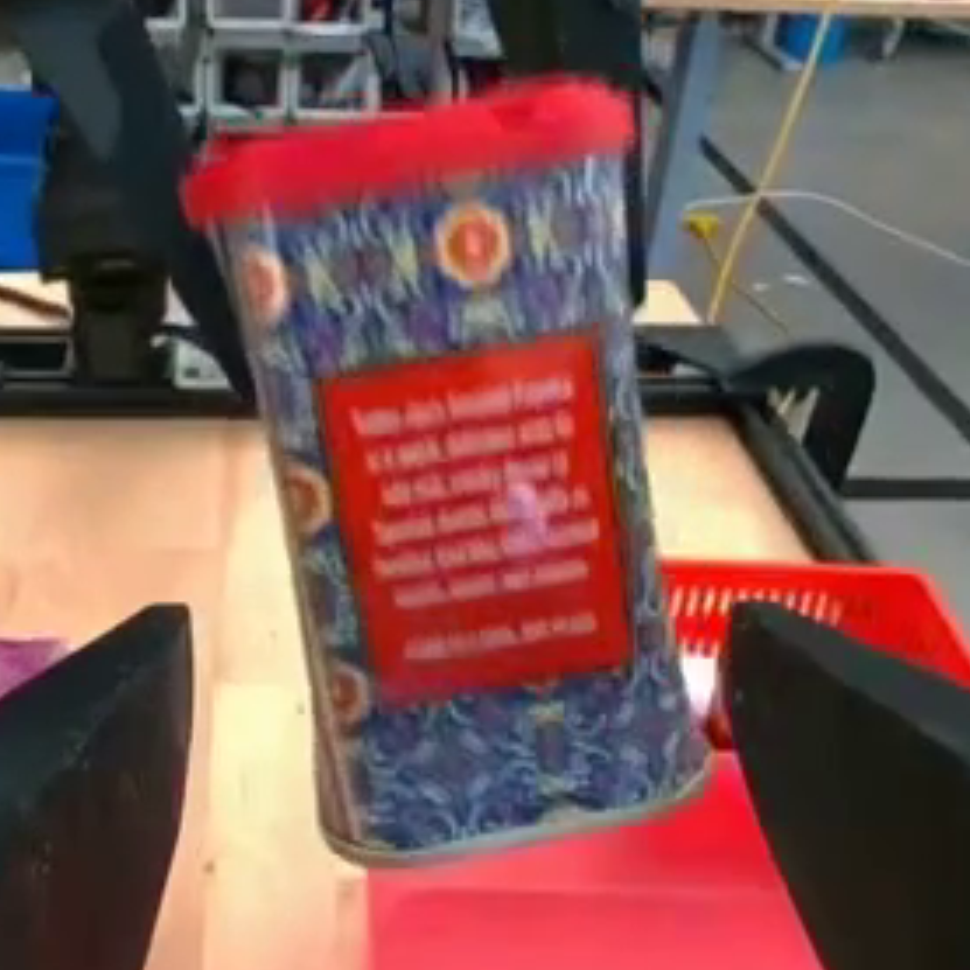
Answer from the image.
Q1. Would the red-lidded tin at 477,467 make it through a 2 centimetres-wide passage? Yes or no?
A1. no

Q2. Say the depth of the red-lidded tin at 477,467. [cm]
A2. about 11.7 centimetres

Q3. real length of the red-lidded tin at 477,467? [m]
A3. about 0.078 metres

